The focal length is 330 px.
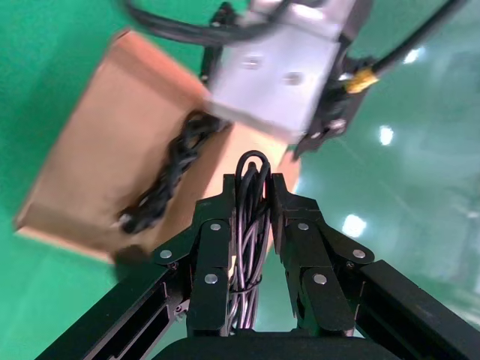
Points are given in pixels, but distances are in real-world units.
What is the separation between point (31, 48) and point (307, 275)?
381 millimetres

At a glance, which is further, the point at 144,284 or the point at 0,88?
the point at 0,88

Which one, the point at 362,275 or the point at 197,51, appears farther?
the point at 197,51

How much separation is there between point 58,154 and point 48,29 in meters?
0.13

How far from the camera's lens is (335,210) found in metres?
0.73

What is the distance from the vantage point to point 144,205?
0.43 m

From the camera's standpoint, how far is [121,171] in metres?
0.41

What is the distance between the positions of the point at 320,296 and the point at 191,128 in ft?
1.31

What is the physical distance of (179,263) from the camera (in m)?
0.10

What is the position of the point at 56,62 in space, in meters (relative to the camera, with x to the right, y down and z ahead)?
(-0.201, -0.129, 0.354)

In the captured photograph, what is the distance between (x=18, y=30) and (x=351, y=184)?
2.200 feet

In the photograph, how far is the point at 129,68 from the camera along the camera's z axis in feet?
1.32

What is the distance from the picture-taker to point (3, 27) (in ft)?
1.06

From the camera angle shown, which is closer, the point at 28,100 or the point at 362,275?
the point at 362,275

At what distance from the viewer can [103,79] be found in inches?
15.15

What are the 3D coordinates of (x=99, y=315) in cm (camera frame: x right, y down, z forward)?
(-3.3, 3.2, 7.6)

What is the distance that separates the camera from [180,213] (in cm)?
44.8
